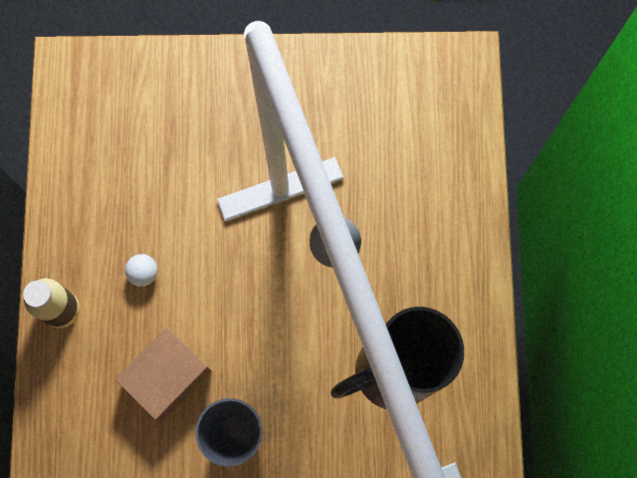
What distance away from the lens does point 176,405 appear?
4.004 ft

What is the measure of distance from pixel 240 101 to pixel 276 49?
0.500 m

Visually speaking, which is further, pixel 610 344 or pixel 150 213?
pixel 610 344

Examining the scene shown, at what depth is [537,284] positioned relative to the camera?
1.911m

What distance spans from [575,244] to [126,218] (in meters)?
0.740

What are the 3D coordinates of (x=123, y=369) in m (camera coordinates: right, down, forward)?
(-0.229, 0.154, 1.191)

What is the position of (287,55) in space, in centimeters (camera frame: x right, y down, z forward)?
(-4.1, -24.2, 133.6)

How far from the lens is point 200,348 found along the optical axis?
4.093 feet

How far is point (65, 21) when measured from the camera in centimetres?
219.9

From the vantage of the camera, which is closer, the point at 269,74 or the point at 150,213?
the point at 269,74

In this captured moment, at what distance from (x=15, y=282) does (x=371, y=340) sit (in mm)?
1413

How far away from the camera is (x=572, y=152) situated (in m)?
1.638

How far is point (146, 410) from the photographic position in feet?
3.870

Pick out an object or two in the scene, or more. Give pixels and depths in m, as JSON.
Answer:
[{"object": "ball", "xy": [140, 270], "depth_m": 1.230}, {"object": "mug", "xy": [418, 354], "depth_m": 0.897}]

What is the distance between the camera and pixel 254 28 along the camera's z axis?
0.838 m

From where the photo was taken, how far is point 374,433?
1223 mm

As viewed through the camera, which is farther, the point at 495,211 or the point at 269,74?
the point at 495,211

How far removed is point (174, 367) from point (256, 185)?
10.02 inches
